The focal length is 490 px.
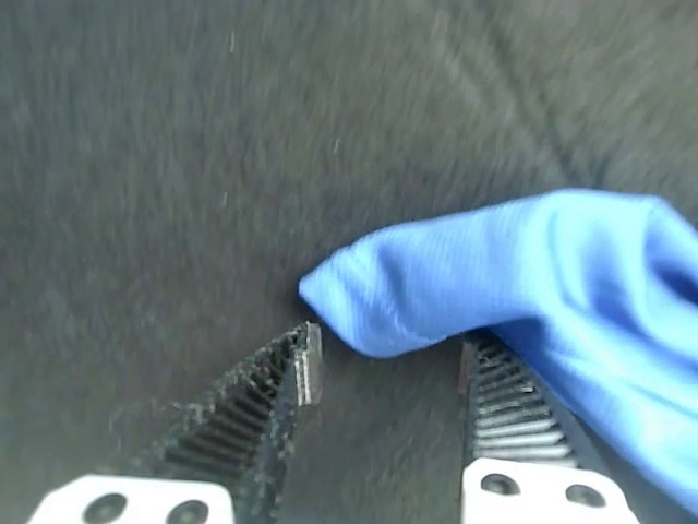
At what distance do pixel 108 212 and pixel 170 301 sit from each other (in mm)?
35

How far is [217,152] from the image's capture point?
15.6 centimetres

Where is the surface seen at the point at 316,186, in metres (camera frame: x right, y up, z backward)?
(-0.008, 0.021, -0.157)

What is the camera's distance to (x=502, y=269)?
12.4 cm

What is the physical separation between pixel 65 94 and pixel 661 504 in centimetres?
22.6

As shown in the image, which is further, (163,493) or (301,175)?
(301,175)

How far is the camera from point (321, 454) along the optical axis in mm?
168

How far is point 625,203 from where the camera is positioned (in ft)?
0.424

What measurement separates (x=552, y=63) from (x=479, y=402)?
105 mm

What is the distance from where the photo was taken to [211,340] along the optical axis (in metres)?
0.165

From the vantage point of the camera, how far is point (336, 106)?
0.153m

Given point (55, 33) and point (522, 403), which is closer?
point (522, 403)

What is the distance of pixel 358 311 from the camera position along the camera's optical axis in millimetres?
134

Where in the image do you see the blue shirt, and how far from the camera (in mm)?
(522, 274), 122 mm

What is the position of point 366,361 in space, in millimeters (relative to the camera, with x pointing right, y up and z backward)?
(8, -36, -163)

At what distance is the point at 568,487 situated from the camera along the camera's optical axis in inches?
3.00

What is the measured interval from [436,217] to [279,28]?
7.5cm

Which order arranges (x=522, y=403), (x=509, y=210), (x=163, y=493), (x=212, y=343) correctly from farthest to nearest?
(x=212, y=343) > (x=509, y=210) > (x=522, y=403) > (x=163, y=493)
